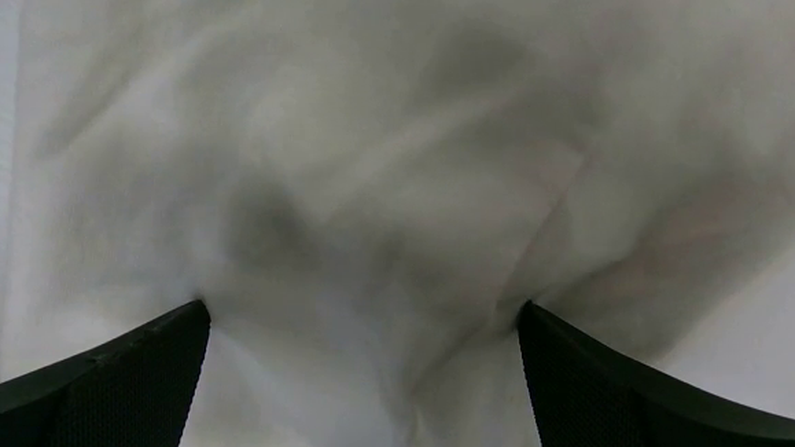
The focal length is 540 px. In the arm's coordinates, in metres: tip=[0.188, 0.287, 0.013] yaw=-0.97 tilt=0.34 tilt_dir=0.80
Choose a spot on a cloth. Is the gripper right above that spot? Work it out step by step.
Cloth: pixel (368, 136)
Spot straight below the gripper: (363, 307)
Offset right in the picture ≈ 0.003 m
Offset up in the picture ≈ 0.050 m
Picture right, in the arm's axes = (cos(yaw), sin(yaw)) = (cos(-0.97), sin(-0.97)) = (0.565, -0.825)
Picture up, in the arm's axes = (-sin(yaw), cos(yaw)) = (0.825, 0.565)
Move = offset right * picture right + offset up * picture up = 0.003 * (0.565, -0.825) + 0.050 * (0.825, 0.565) = (0.043, 0.026) m
New position = tip + move = (0.188, 0.287) + (0.043, 0.026) = (0.231, 0.313) m
Length of the move = sqrt(0.043^2 + 0.026^2) = 0.050 m
Lined up (within 0.02 m)? 0.050 >= 0.02, so no
